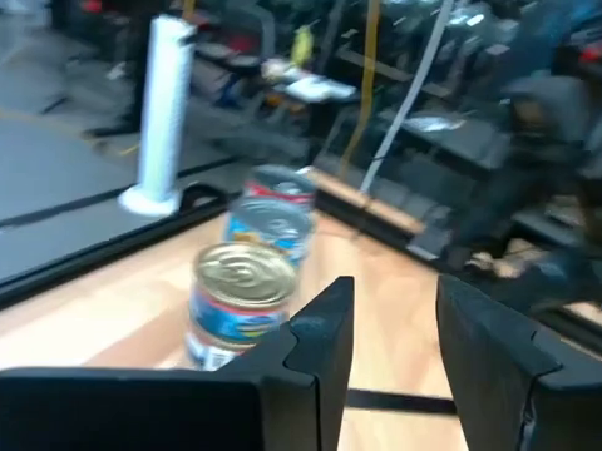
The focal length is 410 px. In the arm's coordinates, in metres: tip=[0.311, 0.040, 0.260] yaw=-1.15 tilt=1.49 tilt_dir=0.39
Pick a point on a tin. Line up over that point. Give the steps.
Tin: at (267, 221)
Going straight down, the gripper lands: below the image
Offset right in the image ≈ -0.057 m
Offset up in the image ≈ 0.279 m
Image right, in the arm's axes = (cos(yaw), sin(yaw)) = (cos(-1.15), sin(-1.15)) = (0.408, -0.913)
Image up, in the arm's axes = (-sin(yaw), cos(yaw)) = (0.913, 0.408)
Move = offset right × image right + offset up × image up = -0.057 × (0.408, -0.913) + 0.279 × (0.913, 0.408) = (0.231, 0.166) m
Target = tip + move = (0.311, 0.040) + (0.231, 0.166) = (0.542, 0.206) m
Distance to move = √(0.231² + 0.166²) = 0.284 m
Already lined up (within 0.02 m)? 0.284 ≥ 0.02, so no
